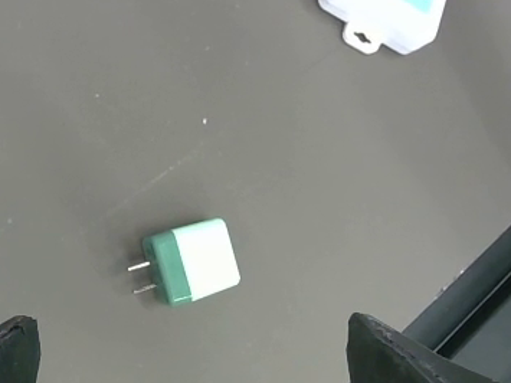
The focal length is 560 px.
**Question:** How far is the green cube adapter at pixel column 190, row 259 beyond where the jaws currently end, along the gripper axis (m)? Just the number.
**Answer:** 0.118

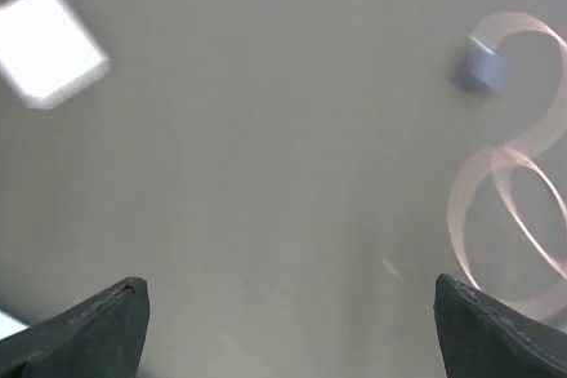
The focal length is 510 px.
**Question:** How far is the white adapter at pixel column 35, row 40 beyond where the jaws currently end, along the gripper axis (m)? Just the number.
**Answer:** 0.219

